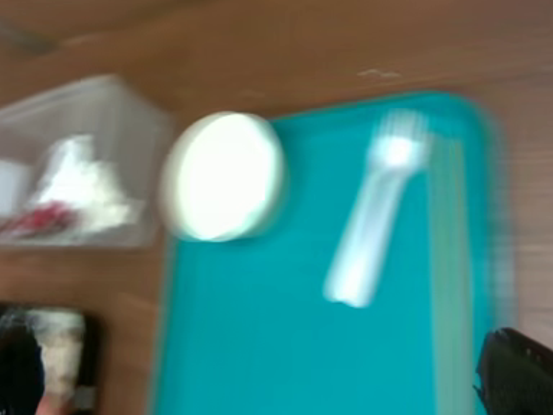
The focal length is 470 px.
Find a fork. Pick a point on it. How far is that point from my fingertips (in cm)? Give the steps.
Where the fingertips would meet: at (259, 352), depth ≈ 9.5 cm
Fork: at (398, 152), depth ≈ 37.9 cm
Forward = object depth - fingertip depth = 37.9 - 9.5 = 28.4 cm
Right of the fingertips ≈ 11.2 cm
Down from the fingertips ≈ -5.8 cm
Straight-line distance = √(forward² + right² + down²) = √(28.4² + 11.2² + (-5.8)²) = 31.1 cm
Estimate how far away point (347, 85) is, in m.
0.431
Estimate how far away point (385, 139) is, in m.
0.390
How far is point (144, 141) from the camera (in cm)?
53.6
